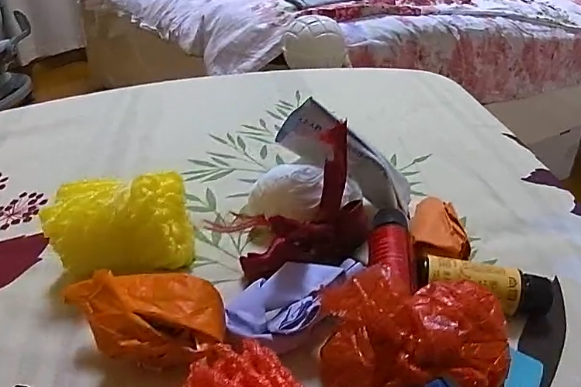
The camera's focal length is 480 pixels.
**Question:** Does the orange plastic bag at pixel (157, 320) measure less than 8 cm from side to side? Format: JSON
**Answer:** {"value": true}

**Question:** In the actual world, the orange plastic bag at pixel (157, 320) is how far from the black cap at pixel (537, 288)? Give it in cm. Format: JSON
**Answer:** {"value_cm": 17.4}

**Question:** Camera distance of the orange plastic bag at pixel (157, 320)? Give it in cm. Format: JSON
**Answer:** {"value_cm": 17.7}

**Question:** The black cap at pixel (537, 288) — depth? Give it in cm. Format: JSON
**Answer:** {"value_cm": 19.2}

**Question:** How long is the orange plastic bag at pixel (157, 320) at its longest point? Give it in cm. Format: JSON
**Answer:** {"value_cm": 5.4}

